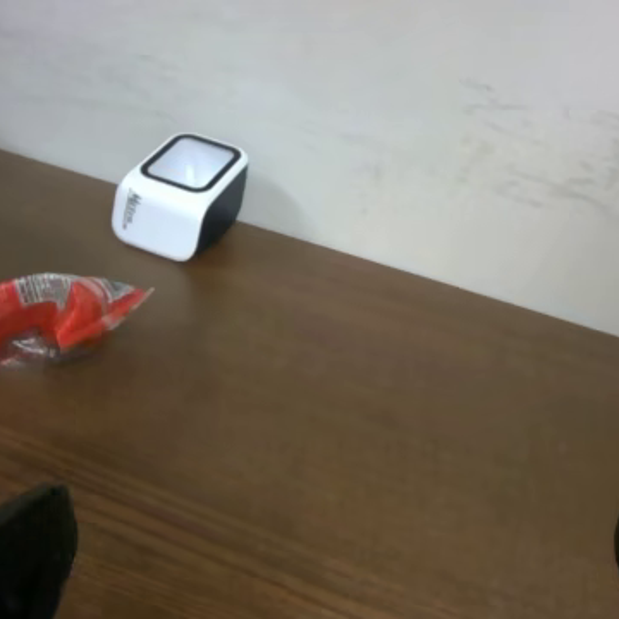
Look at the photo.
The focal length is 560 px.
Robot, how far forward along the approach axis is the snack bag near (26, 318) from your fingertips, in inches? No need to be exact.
9 in
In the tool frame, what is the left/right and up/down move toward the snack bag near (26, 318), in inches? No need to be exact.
left 8 in, down 3 in
